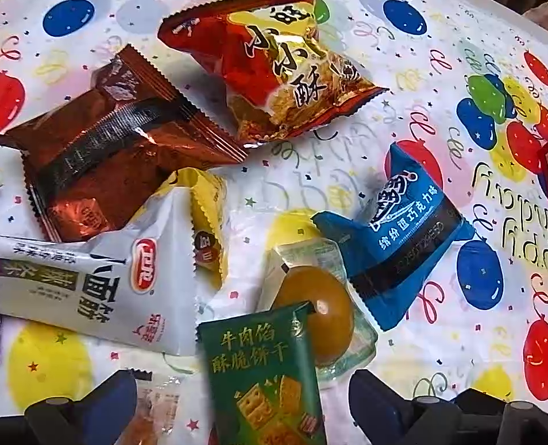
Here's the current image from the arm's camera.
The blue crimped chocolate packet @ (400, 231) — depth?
It's roughly 0.198 m from the lens.
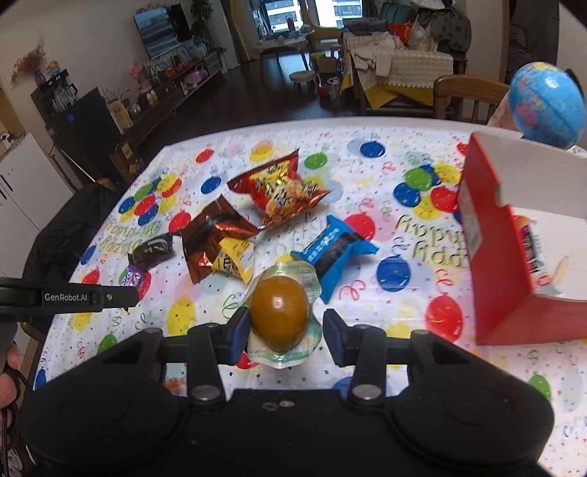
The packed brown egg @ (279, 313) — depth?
It's roughly 0.136 m from the lens.
